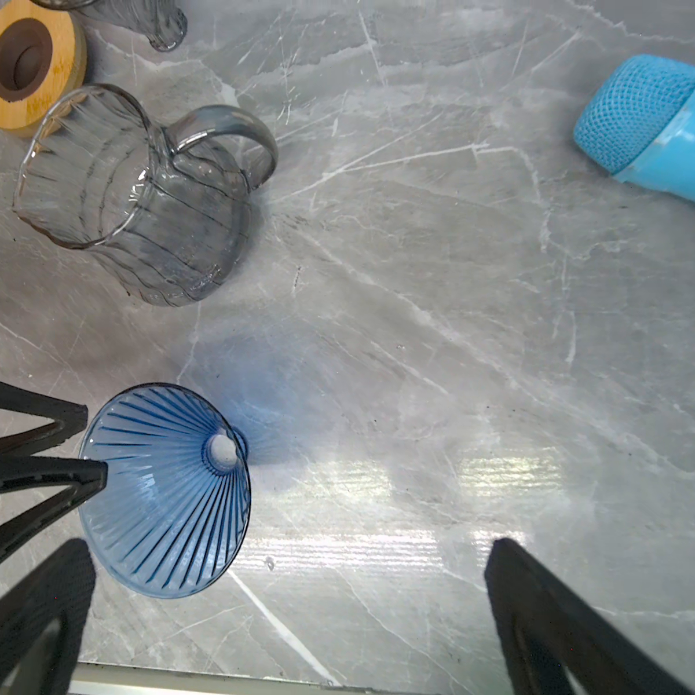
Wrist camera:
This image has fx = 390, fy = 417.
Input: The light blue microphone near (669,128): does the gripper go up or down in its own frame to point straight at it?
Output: up
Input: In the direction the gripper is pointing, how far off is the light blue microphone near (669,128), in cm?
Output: 12.6
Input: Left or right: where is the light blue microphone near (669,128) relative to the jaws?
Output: right
